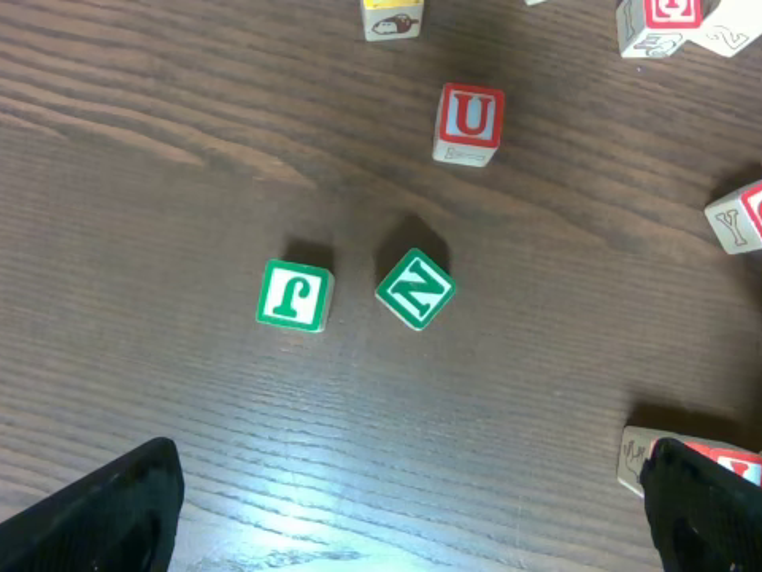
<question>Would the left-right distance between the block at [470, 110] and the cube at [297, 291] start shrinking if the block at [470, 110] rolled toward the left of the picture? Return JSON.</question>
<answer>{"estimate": "yes"}</answer>
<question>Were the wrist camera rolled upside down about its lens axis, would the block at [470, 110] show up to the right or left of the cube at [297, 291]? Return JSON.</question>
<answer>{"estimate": "left"}</answer>
